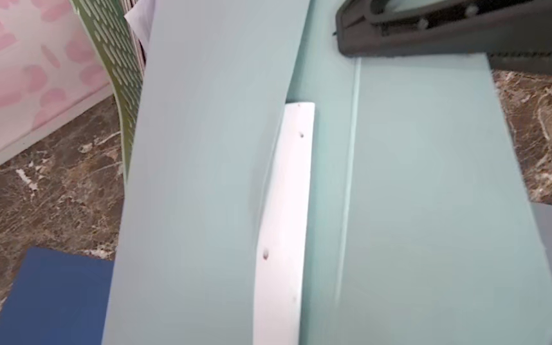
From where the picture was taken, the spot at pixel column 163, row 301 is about 6.5 inches away.
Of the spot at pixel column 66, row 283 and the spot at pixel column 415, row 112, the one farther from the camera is the spot at pixel column 66, row 283.
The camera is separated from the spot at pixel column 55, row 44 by 20.3 inches.
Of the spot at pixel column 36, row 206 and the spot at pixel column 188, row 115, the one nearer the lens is the spot at pixel column 188, row 115.
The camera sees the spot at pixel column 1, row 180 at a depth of 20.8 inches.
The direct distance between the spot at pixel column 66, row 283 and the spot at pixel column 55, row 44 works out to 9.9 inches.
